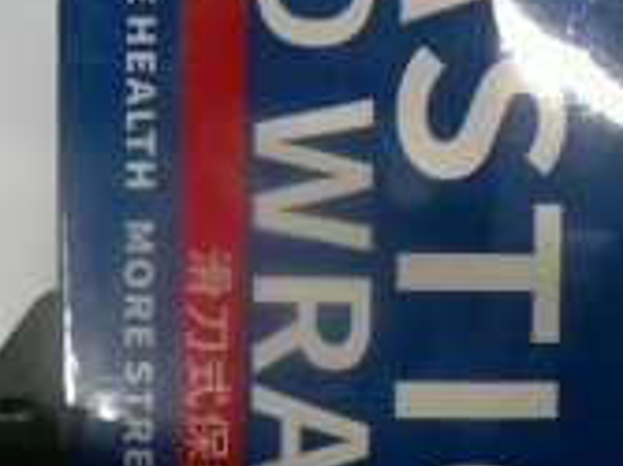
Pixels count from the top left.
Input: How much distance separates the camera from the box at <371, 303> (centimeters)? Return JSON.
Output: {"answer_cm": 6.0}
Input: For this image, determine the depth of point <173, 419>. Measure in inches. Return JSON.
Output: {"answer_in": 2.4}
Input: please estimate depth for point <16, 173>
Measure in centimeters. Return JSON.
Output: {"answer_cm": 24.5}
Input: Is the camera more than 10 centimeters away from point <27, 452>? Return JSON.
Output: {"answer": false}
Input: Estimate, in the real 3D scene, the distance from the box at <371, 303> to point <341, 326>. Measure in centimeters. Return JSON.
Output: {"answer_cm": 0.3}
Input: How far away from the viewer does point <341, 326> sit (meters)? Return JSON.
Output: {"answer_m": 0.060}
